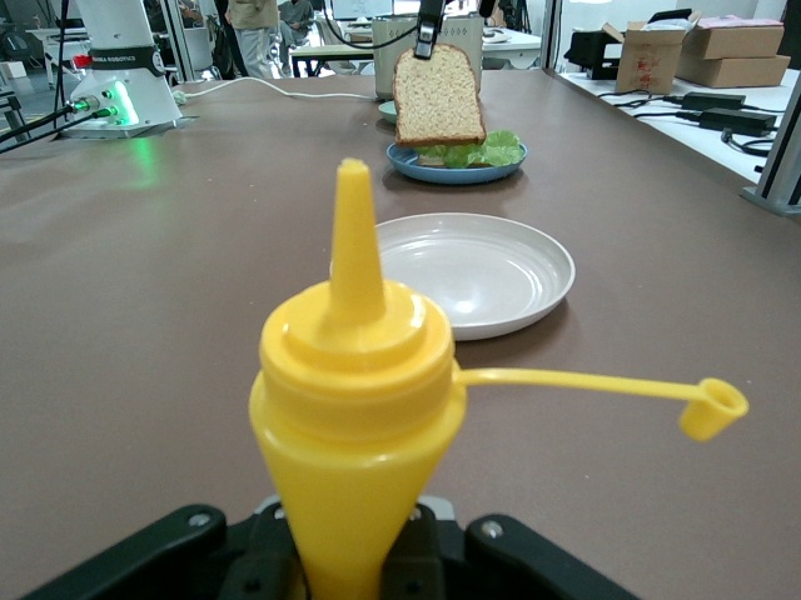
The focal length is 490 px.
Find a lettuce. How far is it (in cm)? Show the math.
Pixel: (502, 150)
Edge pixels: (435, 162), (520, 144)
Size in pixels = √((520 − 435)² + (162 − 144)²) = 87 px
Real size ≈ 12.4 cm
Depth = focal length × real size / size in pixels = 490 × 12.4 / 87 = 69.8 cm
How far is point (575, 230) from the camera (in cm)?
51.0
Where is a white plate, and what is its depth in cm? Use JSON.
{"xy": [496, 274], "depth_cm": 42.1}
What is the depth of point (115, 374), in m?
0.333
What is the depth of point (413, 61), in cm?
69.0
